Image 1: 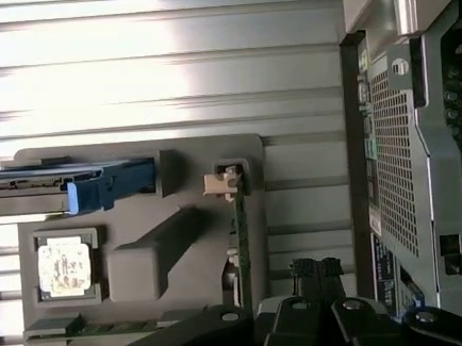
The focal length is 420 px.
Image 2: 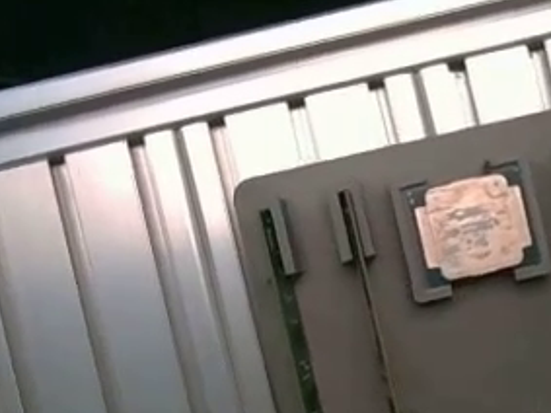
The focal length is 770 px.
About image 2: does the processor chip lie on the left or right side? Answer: Right
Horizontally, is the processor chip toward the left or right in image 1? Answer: Left
